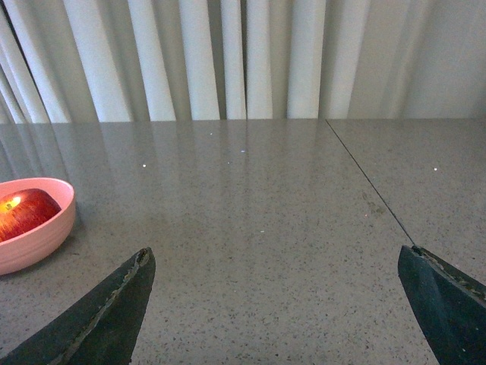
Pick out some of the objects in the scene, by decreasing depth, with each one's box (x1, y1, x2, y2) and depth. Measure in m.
1. white vertical blind: [0, 0, 486, 123], 0.684 m
2. red apple: [0, 189, 61, 242], 0.303 m
3. pink bowl: [0, 178, 75, 275], 0.272 m

